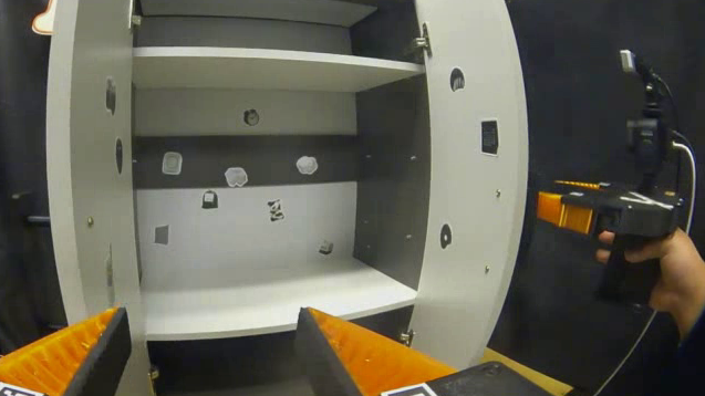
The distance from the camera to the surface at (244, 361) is 63.4 cm.
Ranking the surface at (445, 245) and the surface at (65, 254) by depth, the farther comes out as the surface at (445, 245).
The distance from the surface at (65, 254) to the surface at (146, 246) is 52.7 cm.
